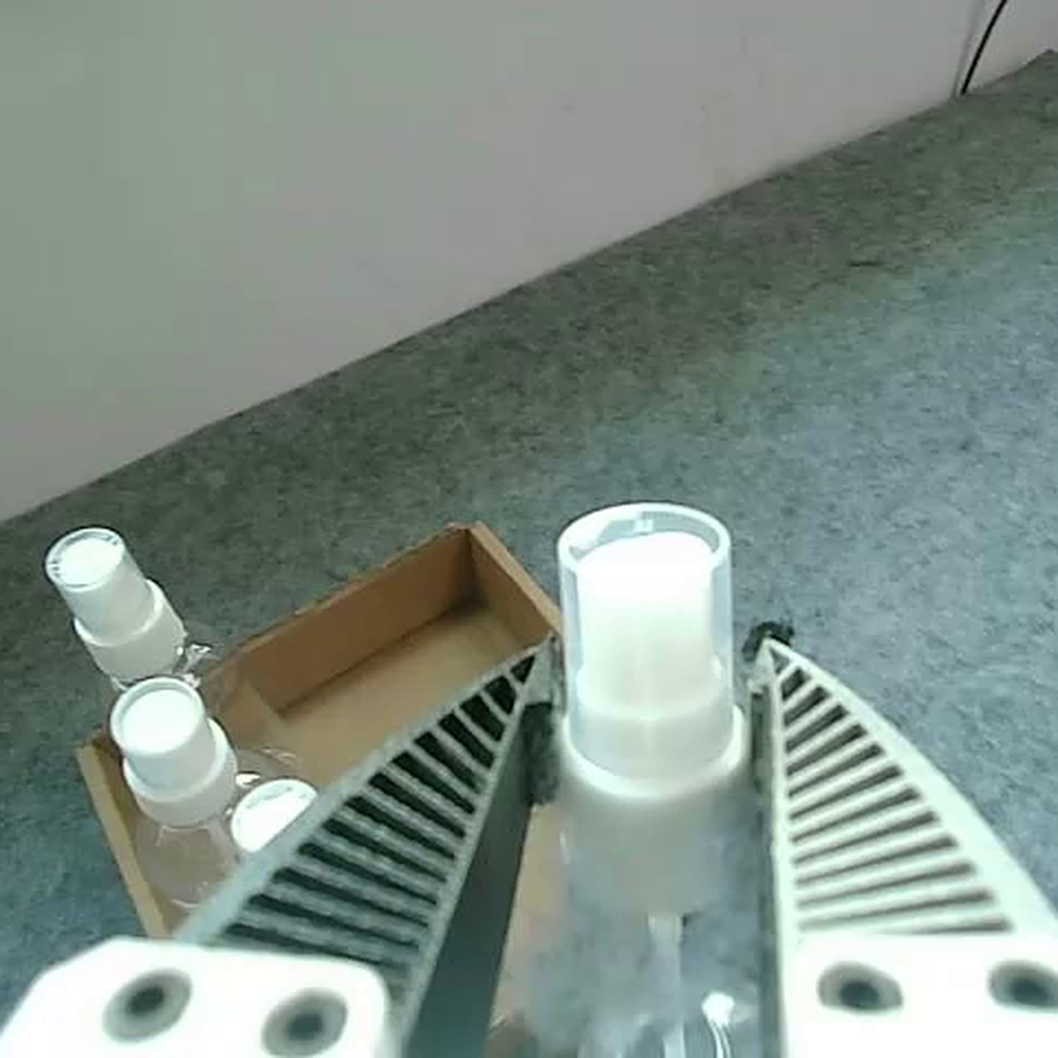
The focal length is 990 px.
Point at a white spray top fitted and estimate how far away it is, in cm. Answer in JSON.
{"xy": [126, 622], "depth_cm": 25.0}
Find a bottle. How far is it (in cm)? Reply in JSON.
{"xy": [210, 799], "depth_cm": 23.2}
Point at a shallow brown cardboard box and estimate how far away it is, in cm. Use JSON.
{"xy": [386, 649], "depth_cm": 38.2}
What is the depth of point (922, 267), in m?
0.515
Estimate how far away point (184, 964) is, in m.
0.077
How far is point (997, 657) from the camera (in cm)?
36.6
